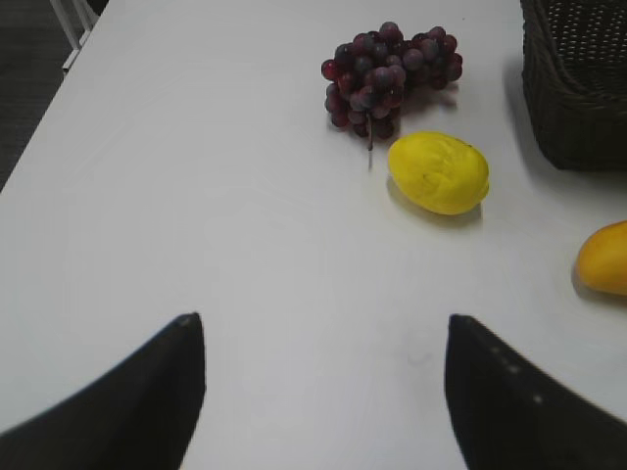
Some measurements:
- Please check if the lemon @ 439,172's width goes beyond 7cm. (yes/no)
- Yes
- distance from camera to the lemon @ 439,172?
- 0.378m
